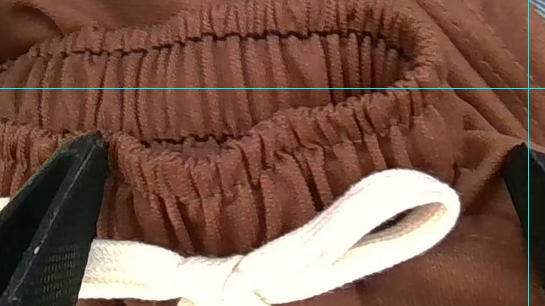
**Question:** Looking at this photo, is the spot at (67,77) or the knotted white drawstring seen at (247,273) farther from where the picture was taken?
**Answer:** From the camera's viewpoint, the farther of the spot at (67,77) and the knotted white drawstring seen at (247,273) is the spot at (67,77).

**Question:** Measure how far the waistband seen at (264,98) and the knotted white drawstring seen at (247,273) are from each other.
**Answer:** The estimated distance from the knotted white drawstring seen at (247,273) to the waistband seen at (264,98) is 4 cm.

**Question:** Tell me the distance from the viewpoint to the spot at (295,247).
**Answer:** The estimated depth of the spot at (295,247) from the camera is 10 cm.

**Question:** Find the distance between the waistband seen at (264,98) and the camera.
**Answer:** Measured from the camera, the waistband seen at (264,98) is 12 cm away.

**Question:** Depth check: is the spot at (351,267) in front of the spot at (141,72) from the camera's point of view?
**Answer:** yes

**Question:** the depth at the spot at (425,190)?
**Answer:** In camera coordinates, the spot at (425,190) has a depth of 10 cm.

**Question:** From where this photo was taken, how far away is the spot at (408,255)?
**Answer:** The camera depth at the spot at (408,255) is 10 cm.

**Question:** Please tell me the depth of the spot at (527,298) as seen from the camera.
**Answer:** Relative to the camera, the spot at (527,298) sits at a depth of 10 cm.

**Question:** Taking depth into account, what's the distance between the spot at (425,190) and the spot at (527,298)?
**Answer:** The real-world distance between the spot at (425,190) and the spot at (527,298) is approximately 3 cm.

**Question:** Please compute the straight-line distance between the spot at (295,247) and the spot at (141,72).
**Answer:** The estimated distance from the spot at (141,72) to the spot at (295,247) is 5 cm.

